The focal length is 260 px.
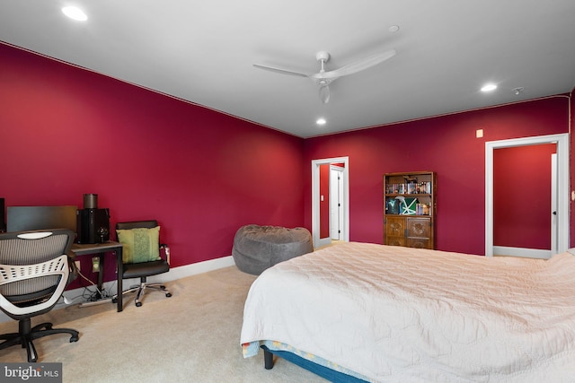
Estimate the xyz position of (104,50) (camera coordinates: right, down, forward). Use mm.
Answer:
(-1918, -1480, 2688)

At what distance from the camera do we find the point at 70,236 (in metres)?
2.16

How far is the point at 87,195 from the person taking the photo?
2896mm

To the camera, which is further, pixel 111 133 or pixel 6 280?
pixel 111 133

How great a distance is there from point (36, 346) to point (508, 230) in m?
7.50

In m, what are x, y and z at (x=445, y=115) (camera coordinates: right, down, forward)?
(2.88, -1.40, 4.68)

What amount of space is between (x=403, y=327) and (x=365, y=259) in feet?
3.18

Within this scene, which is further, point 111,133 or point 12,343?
point 111,133

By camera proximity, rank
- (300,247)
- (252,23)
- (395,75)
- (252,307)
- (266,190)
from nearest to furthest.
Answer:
1. (252,307)
2. (252,23)
3. (395,75)
4. (300,247)
5. (266,190)

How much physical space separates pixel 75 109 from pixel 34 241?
1.83m

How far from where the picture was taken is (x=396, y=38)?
243cm

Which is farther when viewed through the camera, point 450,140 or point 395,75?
point 450,140

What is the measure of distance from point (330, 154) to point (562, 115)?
12.6 ft

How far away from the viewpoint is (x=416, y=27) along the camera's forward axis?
2.28 meters

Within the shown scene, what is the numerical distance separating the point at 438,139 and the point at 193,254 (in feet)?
15.8

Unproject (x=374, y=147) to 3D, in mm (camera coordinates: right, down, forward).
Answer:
(1846, -937, 5453)

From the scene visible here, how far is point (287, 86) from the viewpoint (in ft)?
11.5

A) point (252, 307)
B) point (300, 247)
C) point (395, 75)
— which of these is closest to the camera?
point (252, 307)

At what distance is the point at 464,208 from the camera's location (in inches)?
178

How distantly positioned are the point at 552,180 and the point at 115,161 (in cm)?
738

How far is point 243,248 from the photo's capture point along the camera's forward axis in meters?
4.26

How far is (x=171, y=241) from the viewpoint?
392 centimetres

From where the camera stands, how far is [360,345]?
1.42m
